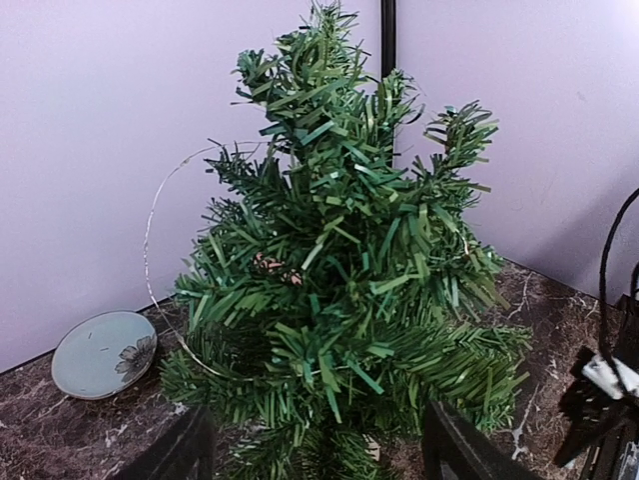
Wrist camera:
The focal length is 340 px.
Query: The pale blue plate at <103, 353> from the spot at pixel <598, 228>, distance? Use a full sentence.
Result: A straight line from the pale blue plate at <103, 353> to the spot at pixel <598, 228> would be 100.1 centimetres long.
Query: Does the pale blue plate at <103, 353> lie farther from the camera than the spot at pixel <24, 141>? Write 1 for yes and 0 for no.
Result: 1
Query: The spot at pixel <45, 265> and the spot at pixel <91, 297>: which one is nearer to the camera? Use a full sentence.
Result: Of the spot at pixel <45, 265> and the spot at pixel <91, 297>, the one in front from the camera's view is the spot at pixel <45, 265>.
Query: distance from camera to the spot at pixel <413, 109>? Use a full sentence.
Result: The spot at pixel <413, 109> has a depth from the camera of 84.7 centimetres.
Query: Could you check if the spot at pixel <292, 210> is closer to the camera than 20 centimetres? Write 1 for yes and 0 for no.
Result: 1
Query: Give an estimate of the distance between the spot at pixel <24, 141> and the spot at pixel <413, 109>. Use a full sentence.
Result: The spot at pixel <413, 109> lies at a distance from the spot at pixel <24, 141> of about 87.8 centimetres.
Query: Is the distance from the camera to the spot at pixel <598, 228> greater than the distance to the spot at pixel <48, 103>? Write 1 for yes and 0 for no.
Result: 1
